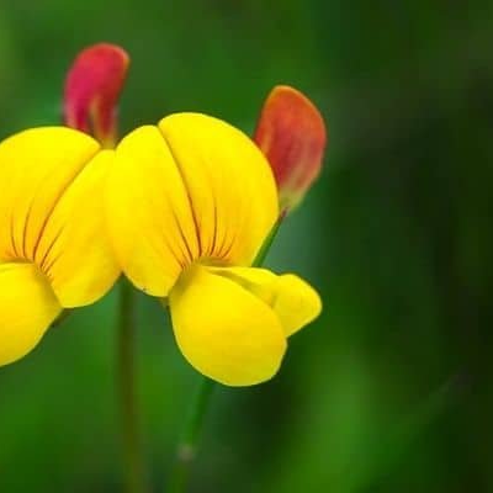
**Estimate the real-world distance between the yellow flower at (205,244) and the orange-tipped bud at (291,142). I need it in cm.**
0.9

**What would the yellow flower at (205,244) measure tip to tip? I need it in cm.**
1.6

